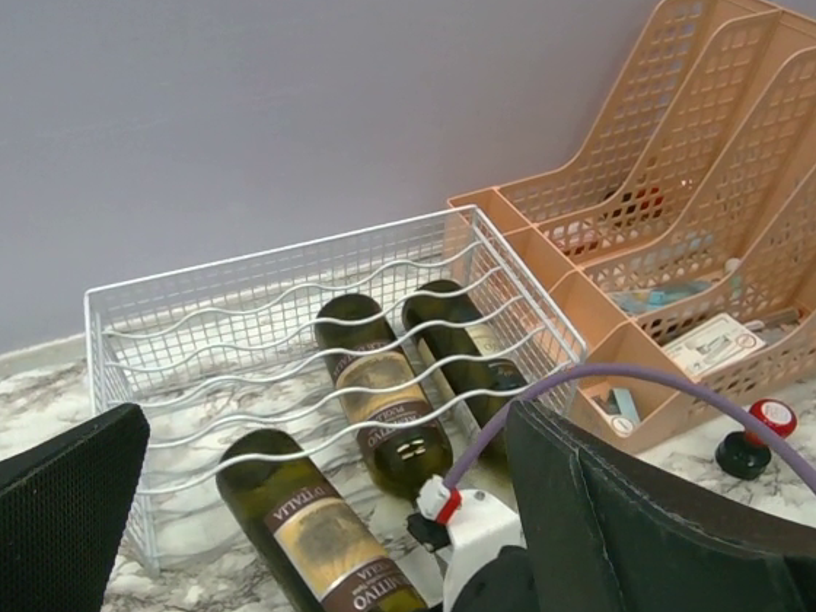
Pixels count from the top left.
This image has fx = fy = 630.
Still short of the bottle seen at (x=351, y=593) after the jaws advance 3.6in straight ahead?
No.
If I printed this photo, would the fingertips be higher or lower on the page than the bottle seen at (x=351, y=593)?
Higher.
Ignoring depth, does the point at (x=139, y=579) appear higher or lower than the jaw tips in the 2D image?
Lower.
